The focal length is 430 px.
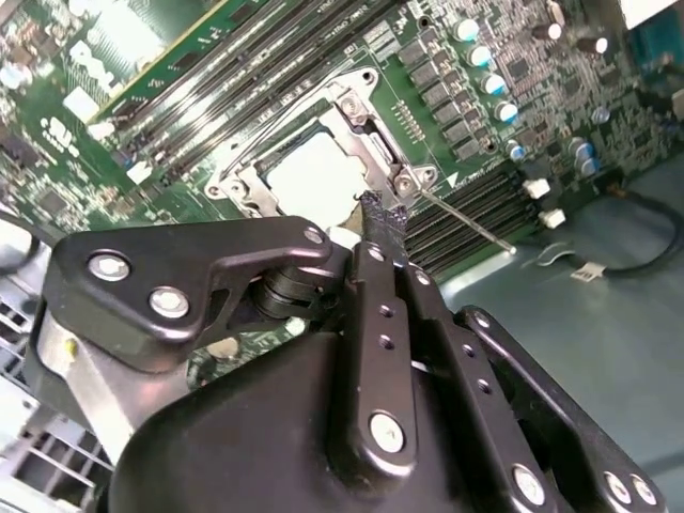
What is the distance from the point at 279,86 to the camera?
0.190 m

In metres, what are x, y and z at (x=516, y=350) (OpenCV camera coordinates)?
(0.047, 0.025, 0.112)

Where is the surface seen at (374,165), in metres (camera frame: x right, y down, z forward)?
(0.016, -0.042, 0.201)

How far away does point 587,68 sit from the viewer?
188 millimetres

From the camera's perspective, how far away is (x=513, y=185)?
0.683 ft

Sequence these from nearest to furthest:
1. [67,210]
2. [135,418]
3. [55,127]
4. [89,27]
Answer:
[135,418] → [89,27] → [55,127] → [67,210]

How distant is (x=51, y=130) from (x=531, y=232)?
0.249 meters

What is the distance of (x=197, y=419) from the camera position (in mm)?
58

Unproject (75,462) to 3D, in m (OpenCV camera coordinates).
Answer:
(-0.155, 0.122, 0.245)

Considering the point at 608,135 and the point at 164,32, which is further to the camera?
the point at 608,135

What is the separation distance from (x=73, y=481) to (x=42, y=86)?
0.696ft

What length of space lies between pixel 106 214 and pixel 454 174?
0.600ft

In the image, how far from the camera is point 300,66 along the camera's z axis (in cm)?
18.6

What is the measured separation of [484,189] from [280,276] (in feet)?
0.471

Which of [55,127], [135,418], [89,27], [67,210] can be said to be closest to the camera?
[135,418]

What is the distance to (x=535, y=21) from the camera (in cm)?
17.8

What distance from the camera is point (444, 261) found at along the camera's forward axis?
0.778ft

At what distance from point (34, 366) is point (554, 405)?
10.7 centimetres

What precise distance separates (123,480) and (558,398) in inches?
3.63

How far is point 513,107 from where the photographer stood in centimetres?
18.9

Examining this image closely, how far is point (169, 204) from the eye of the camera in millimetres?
221

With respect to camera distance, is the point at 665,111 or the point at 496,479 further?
the point at 665,111

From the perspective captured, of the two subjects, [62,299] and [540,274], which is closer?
[62,299]
